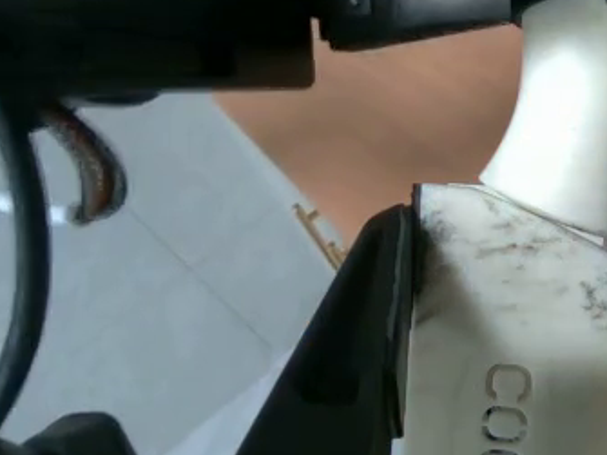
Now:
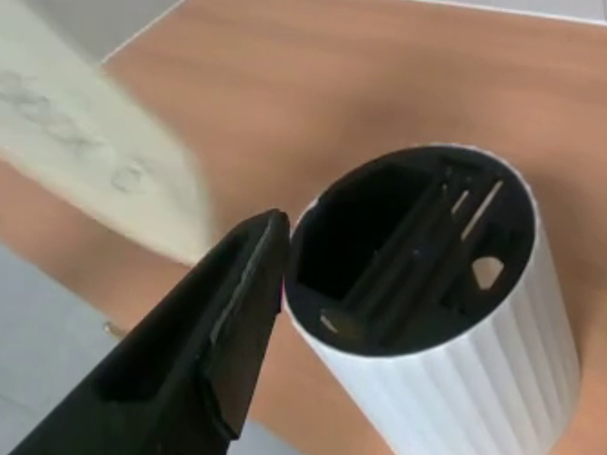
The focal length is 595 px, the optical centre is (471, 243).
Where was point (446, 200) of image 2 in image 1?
out of view
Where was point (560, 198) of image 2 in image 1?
out of view
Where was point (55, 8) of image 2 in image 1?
out of view
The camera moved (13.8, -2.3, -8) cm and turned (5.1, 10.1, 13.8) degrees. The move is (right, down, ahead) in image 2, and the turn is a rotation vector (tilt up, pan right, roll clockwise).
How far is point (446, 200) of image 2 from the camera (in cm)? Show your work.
Match in image 1: out of view, so can't triangulate
Depth by eye ≈ 34.9 cm
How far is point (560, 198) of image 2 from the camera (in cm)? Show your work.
Match in image 1: out of view, so can't triangulate
Depth by eye ≈ 60.8 cm
